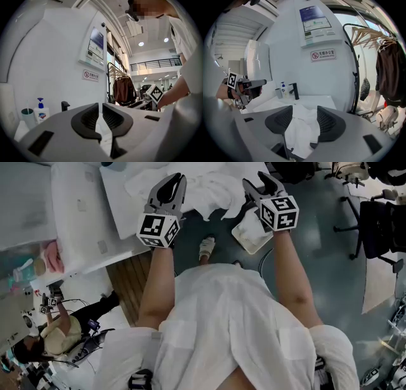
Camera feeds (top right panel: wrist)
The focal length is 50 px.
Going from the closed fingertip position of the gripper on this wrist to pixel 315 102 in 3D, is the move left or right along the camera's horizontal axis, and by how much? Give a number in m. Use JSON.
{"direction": "right", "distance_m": 0.105}

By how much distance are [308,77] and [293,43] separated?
46.8 cm

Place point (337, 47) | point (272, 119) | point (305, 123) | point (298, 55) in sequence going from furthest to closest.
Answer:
point (298, 55) → point (337, 47) → point (305, 123) → point (272, 119)

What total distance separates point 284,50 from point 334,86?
0.74 metres

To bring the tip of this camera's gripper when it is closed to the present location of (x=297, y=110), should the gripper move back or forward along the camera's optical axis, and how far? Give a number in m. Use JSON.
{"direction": "forward", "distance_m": 0.231}

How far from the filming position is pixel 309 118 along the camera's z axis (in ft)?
0.83

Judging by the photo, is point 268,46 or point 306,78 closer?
point 306,78

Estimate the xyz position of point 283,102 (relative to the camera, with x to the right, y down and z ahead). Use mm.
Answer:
(-230, 219, 462)

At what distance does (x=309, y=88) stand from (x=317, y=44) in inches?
18.84

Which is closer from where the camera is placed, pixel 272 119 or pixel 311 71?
pixel 272 119

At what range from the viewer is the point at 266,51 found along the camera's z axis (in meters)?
0.59

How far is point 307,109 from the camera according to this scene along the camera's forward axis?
0.36 metres

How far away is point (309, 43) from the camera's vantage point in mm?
397

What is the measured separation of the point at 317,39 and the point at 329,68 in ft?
1.05

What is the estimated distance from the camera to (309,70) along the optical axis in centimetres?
49.6

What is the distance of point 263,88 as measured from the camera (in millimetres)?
503

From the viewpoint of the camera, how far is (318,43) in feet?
1.29

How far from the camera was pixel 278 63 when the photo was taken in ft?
1.98

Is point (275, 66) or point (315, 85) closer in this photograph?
point (315, 85)

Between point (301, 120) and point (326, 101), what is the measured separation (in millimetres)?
262

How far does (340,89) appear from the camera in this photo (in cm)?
40.5

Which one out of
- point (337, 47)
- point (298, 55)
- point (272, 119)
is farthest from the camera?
point (298, 55)

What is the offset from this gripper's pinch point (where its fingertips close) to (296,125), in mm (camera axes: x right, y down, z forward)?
(-40, 186, 99)

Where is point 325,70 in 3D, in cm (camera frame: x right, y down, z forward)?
(20.4, -11.3, 43.9)

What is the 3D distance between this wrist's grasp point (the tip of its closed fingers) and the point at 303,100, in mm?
368

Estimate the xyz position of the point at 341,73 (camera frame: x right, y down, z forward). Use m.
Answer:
(0.343, -0.079, 0.385)

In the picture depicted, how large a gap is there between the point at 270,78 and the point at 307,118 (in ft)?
2.53
